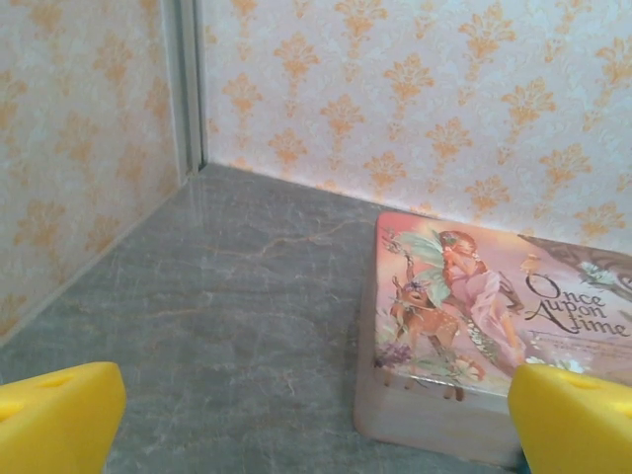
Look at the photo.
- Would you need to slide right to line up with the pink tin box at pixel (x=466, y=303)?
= Yes.
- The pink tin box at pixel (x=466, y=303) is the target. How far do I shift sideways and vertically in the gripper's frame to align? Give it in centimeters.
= right: 10.9; down: 9.3
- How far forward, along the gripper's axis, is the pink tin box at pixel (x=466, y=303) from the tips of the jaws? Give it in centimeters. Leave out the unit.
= 16.4
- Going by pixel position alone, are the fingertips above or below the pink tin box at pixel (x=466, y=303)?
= Below.
